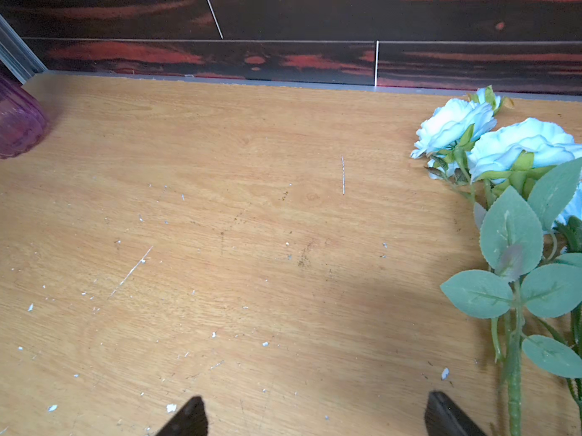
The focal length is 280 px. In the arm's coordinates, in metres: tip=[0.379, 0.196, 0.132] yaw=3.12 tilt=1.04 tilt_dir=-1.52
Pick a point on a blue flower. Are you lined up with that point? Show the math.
Blue flower: pixel (538, 137)
Where the gripper would land if it went straight down: (333, 427)
Error right in the image ≈ 0.171 m
Error up in the image ≈ 0.179 m
Image right, in the arm's axes = (cos(yaw), sin(yaw)) = (cos(3.12), sin(3.12)) = (-1.000, 0.022)
Image up, in the arm's axes = (-sin(yaw), cos(yaw)) = (-0.022, -1.000)
Move = error right × image right + error up × image up = 0.171 × (-1.000, 0.022) + 0.179 × (-0.022, -1.000) = (-0.175, -0.175) m
Goal = tip + move = (0.379, 0.196) + (-0.175, -0.175) = (0.204, 0.021) m
Length of the move = √((-0.175)² + (-0.175)²) = 0.247 m
Lined up (within 0.02 m)? 0.247 ≥ 0.02, so no
